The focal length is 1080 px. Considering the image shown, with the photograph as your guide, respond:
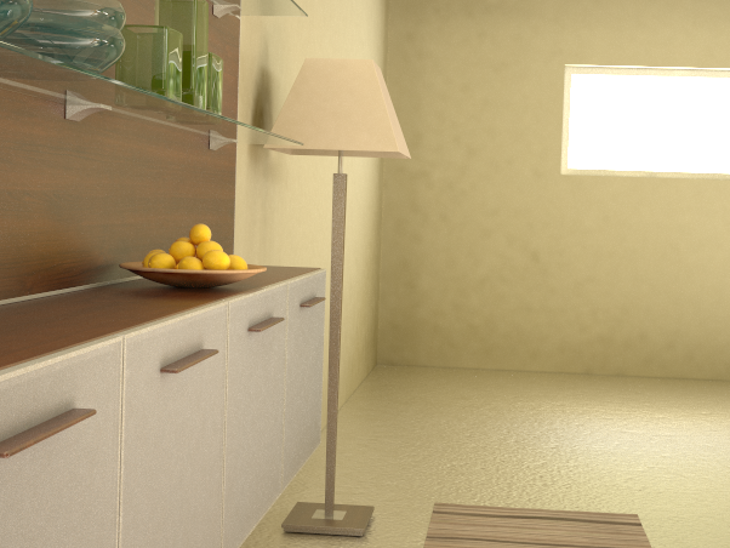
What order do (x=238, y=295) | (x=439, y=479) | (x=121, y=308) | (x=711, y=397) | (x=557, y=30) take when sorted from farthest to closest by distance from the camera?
(x=557, y=30), (x=711, y=397), (x=439, y=479), (x=238, y=295), (x=121, y=308)

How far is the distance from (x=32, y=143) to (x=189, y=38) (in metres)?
0.48

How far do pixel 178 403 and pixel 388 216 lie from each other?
651cm

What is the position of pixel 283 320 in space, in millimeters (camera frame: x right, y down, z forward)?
(-200, 114, 2654)

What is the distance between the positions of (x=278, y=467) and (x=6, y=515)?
1581 millimetres

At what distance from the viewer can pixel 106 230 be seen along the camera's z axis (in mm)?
2480

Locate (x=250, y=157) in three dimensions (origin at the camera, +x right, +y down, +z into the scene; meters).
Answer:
(-0.42, -0.43, 4.00)

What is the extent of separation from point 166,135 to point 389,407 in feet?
13.2

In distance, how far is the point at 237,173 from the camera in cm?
381

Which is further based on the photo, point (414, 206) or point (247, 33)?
point (414, 206)

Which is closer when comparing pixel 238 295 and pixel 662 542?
pixel 238 295

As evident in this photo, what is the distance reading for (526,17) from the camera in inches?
321

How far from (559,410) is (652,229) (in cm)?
208

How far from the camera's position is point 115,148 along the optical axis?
8.26 feet

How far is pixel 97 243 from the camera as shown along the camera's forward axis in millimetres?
2433

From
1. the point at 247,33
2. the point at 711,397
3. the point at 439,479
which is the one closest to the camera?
the point at 247,33

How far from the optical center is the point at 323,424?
5946mm

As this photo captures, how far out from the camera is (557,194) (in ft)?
26.9

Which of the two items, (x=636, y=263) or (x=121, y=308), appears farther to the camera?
(x=636, y=263)

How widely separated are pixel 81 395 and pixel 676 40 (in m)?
7.36

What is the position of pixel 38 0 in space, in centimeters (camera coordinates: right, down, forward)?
(-47, -39, 155)

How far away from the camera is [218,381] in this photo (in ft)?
7.18

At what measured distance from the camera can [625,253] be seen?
816 cm
